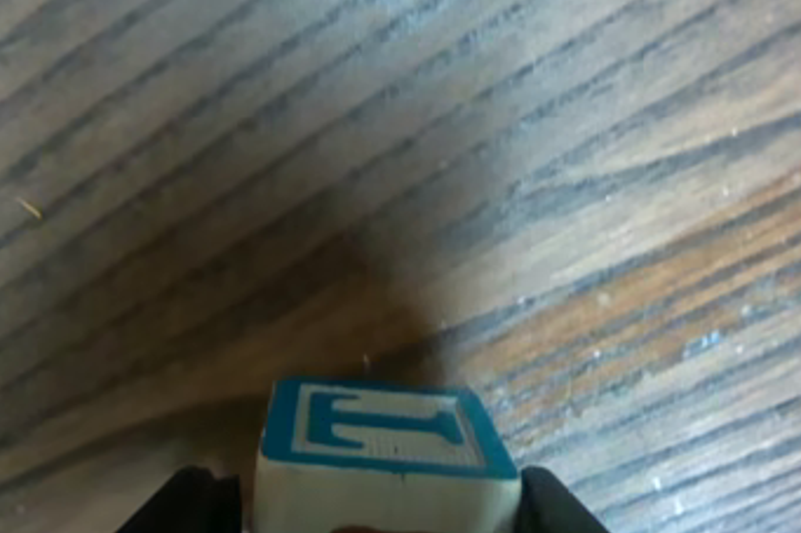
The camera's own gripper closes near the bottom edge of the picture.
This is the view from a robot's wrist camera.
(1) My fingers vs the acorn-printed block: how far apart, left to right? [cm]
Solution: 0.5 cm to the right
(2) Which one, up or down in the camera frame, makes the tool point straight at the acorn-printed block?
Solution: up
